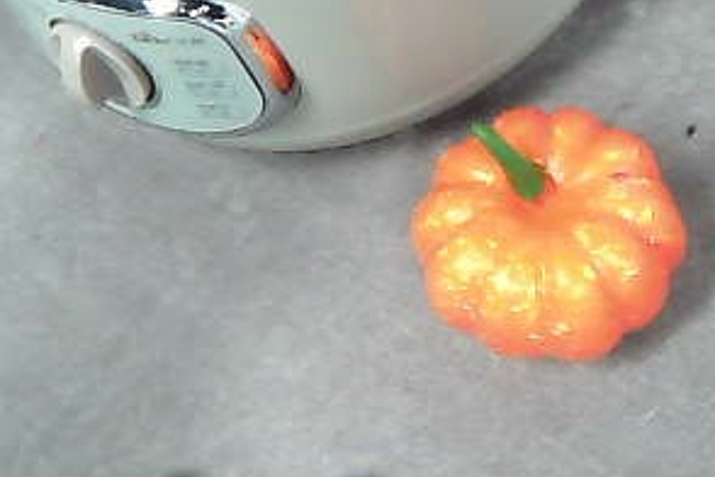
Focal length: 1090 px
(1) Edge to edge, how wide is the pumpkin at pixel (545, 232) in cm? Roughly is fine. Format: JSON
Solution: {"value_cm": 8}
